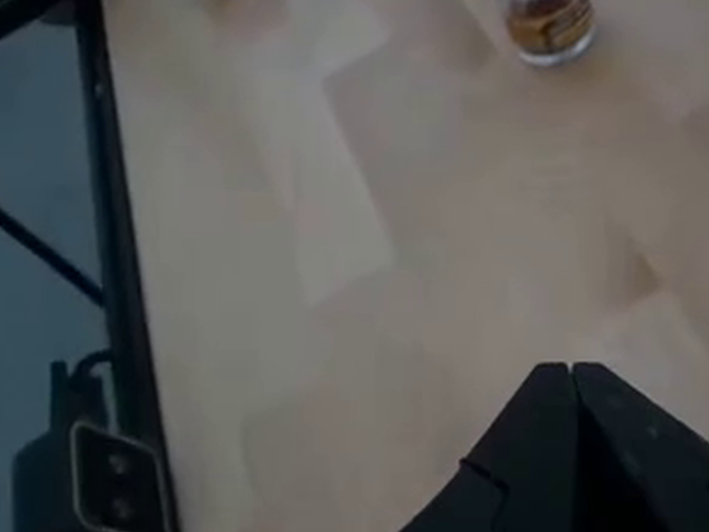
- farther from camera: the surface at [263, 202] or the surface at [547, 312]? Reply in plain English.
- My answer is the surface at [263, 202].
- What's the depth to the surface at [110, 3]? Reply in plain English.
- About 584 millimetres from the camera.
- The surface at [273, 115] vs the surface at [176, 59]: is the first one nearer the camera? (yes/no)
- yes
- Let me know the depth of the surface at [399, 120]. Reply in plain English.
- Close to 388 millimetres.
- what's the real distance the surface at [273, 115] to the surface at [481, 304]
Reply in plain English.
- ~183 millimetres
